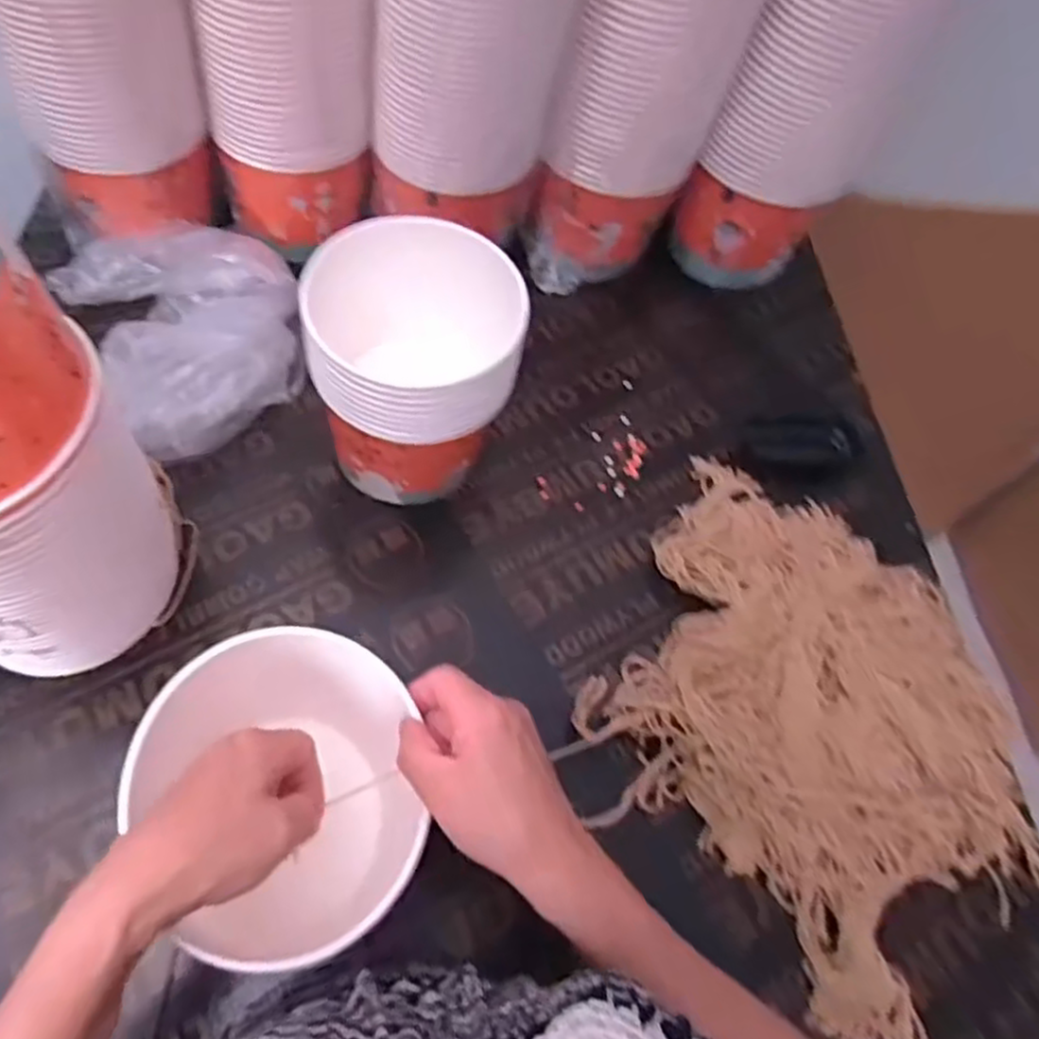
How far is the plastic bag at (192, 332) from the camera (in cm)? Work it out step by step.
Edges: (92, 241), (211, 453)
True span ≈ 22.8 cm
Span in the image = √((211 - 92)² + (453 - 241)²) = 243 px
Focal length ≈ 740 px
Depth = focal length × true span / span in the image = 740 × 22.8 / 243 = 69.4 cm
